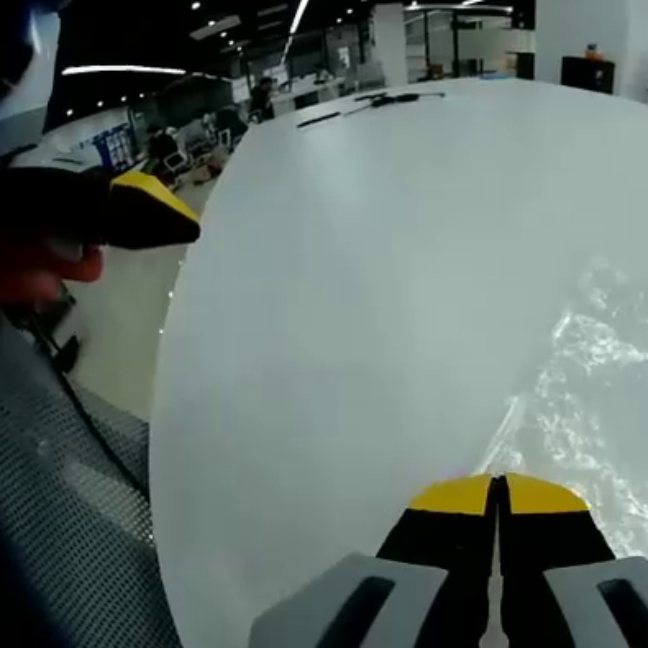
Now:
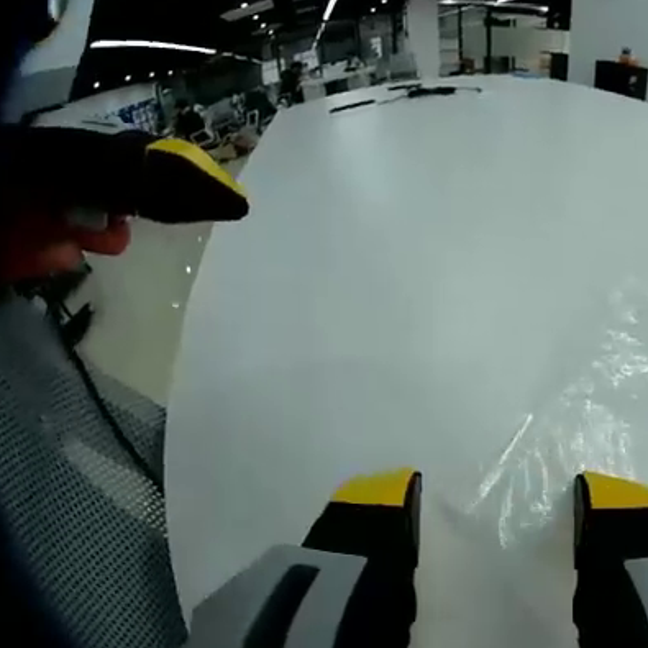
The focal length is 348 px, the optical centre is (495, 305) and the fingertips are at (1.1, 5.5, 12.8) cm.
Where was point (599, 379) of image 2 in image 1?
[571, 368]
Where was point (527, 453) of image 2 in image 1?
[505, 448]
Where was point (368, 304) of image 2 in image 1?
[339, 308]
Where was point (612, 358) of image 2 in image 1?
[583, 345]
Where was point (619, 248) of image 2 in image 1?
[585, 238]
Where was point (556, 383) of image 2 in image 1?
[531, 374]
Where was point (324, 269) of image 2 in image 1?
[295, 278]
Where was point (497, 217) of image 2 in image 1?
[462, 218]
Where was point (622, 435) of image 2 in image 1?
[597, 423]
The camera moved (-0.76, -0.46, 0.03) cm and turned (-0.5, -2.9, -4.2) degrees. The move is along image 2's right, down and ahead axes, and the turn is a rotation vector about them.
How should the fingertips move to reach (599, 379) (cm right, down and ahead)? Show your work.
Same point in image 1: (571, 368)
Lens distortion: too large to triangulate
Depth by eye ~ 16.7 cm
Right of the camera ~ 5.2 cm
Down from the camera ~ 3.8 cm
Offset = (right, down, depth) - fingertips = (5.2, 3.8, 16.7) - (1.1, 5.5, 12.8) = (4.1, -1.7, 3.9) cm
If I closed now, would that point be between the fingertips? no
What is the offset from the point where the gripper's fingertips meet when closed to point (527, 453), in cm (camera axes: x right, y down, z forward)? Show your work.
Same point in image 1: (505, 448)
Lens distortion: too large to triangulate
Depth by eye ~ 13.8 cm
Right of the camera ~ 1.4 cm
Down from the camera ~ 6.3 cm
Offset = (right, down, depth) - fingertips = (1.4, 6.3, 13.8) - (1.1, 5.5, 12.8) = (0.3, 0.8, 1.0) cm
If I closed now, would that point be between the fingertips? maybe
